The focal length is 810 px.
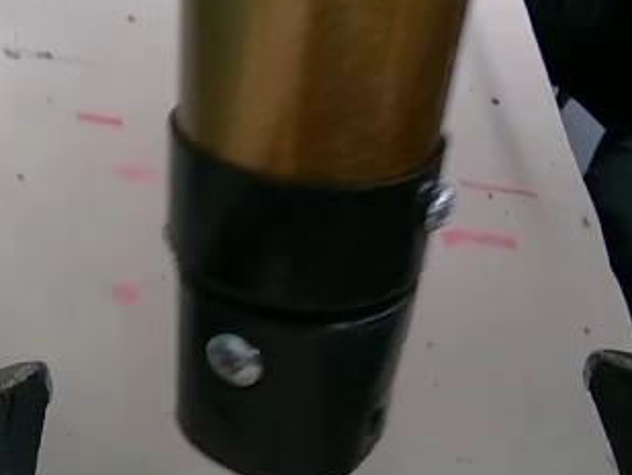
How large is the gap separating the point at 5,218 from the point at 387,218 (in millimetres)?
115

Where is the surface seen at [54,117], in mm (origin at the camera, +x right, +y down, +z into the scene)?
(-62, -28, 189)

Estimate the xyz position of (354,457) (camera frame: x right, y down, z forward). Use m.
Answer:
(0.004, 0.026, 0.093)

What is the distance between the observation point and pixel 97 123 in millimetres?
192

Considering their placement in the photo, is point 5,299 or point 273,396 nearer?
point 273,396

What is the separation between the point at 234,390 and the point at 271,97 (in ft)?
0.102

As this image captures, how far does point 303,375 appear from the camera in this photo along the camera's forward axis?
81 mm

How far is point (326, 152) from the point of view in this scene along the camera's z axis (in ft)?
0.230

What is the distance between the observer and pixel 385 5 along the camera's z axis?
0.215 ft

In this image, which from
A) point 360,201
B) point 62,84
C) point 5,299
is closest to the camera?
point 360,201

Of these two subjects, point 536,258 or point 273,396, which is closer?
point 273,396

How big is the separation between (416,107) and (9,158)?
13.0cm

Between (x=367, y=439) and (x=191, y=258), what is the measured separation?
0.032m

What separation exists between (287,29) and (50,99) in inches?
5.58

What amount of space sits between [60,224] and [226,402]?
0.320 ft

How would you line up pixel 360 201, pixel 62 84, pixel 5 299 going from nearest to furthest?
pixel 360 201 → pixel 5 299 → pixel 62 84

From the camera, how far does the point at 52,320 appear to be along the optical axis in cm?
15.0

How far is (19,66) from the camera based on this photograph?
0.645ft

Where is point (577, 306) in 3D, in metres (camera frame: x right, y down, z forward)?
(0.063, 0.017, 0.203)

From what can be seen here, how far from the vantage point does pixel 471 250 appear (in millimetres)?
206

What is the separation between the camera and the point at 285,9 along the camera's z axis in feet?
0.214

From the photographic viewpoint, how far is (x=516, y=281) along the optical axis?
0.665 ft

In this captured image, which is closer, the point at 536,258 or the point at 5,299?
the point at 5,299
